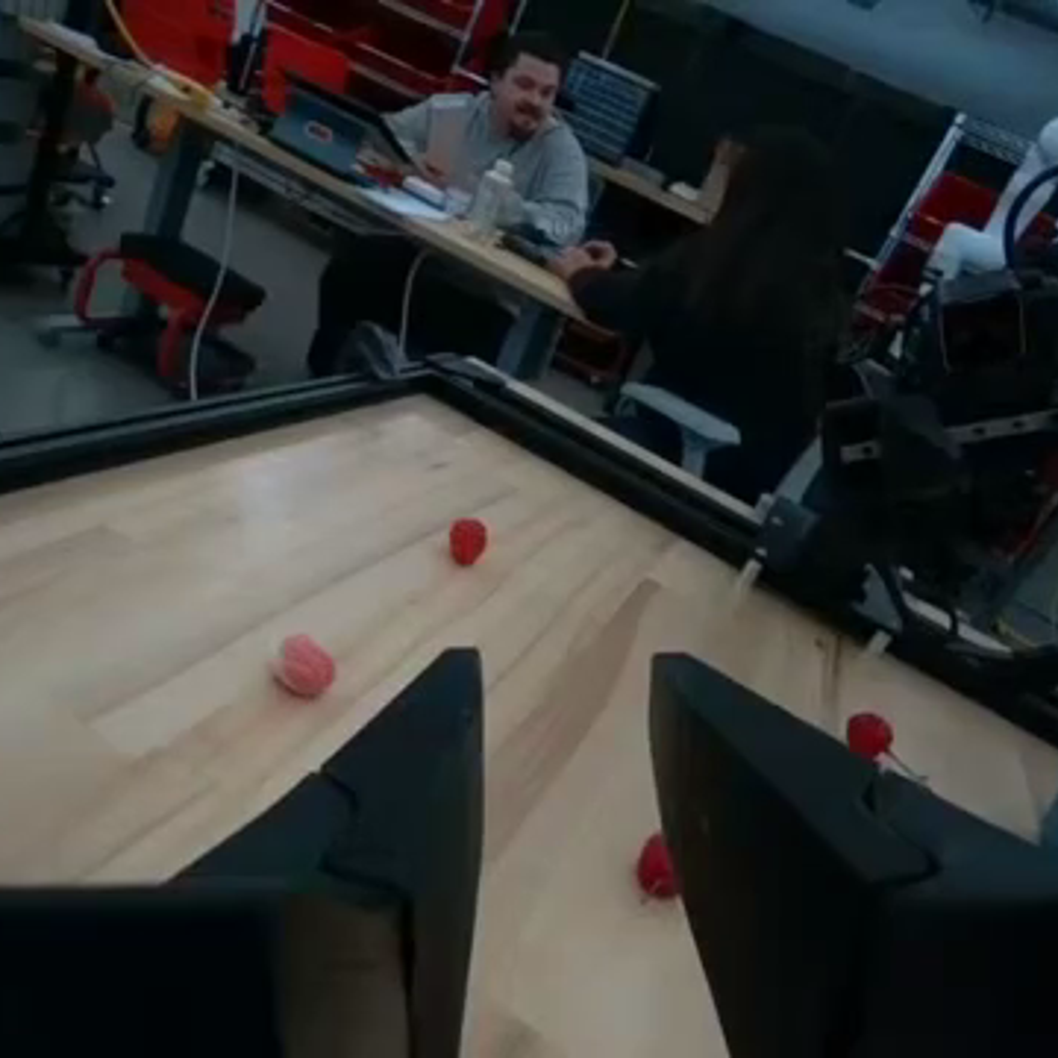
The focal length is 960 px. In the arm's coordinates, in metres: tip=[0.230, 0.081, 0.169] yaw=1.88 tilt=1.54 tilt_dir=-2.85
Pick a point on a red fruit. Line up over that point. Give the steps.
Red fruit: pixel (468, 530)
Where the gripper would land: below the image
Offset right in the image ~ 0.043 m
Offset up in the image ~ 0.420 m
Image right, in the arm's axes = (cos(yaw), sin(yaw)) = (cos(1.88), sin(1.88)) = (-0.304, 0.953)
Image up, in the arm's axes = (-sin(yaw), cos(yaw)) = (-0.953, -0.304)
Move = offset right * image right + offset up * image up = 0.043 * (-0.304, 0.953) + 0.420 * (-0.953, -0.304) = (-0.413, -0.087) m
Goal = tip + move = (0.230, 0.081) + (-0.413, -0.087) = (-0.183, -0.006) m
Distance to move = sqrt((-0.413)**2 + (-0.087)**2) = 0.422 m
Lined up before the move (within 0.02 m)? 0.422 >= 0.02, so no
